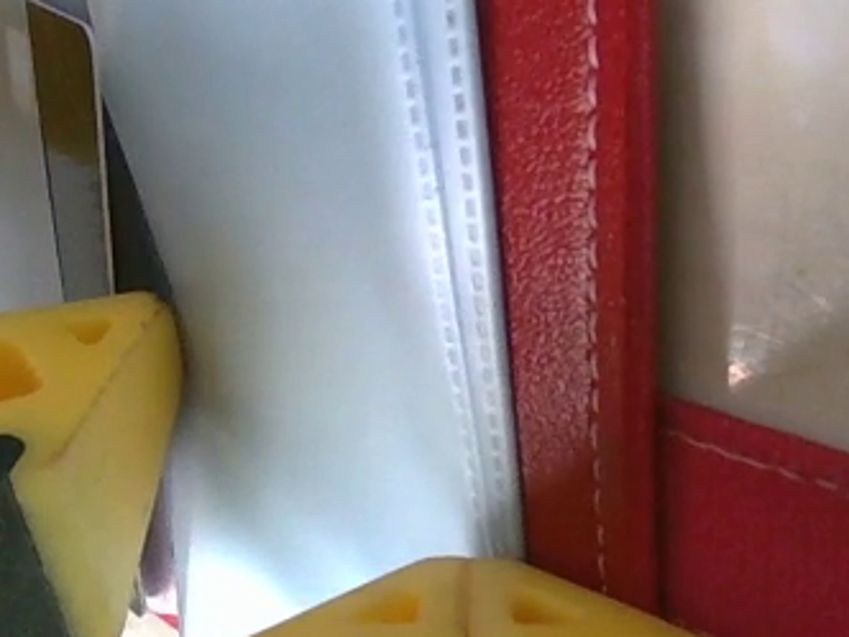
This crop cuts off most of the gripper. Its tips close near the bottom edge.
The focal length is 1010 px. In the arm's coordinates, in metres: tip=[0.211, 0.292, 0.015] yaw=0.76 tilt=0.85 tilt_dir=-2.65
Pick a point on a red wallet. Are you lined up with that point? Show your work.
Red wallet: pixel (814, 558)
Going straight down, the gripper lands at: (520, 584)
Error right in the image: about 0.031 m
Error up in the image: about 0.018 m
Image right, in the arm's axes = (cos(yaw), sin(yaw)) = (cos(0.76), sin(0.76)) = (0.725, 0.689)
Image up, in the arm's axes = (-sin(yaw), cos(yaw)) = (-0.689, 0.725)
Move = error right * image right + error up * image up = 0.031 * (0.725, 0.689) + 0.018 * (-0.689, 0.725) = (0.010, 0.034) m
Target = tip + move = (0.211, 0.292) + (0.010, 0.034) = (0.221, 0.326) m
Length of the move = sqrt(0.010^2 + 0.034^2) = 0.035 m
Lined up (within 0.02 m)? 0.035 >= 0.02, so no
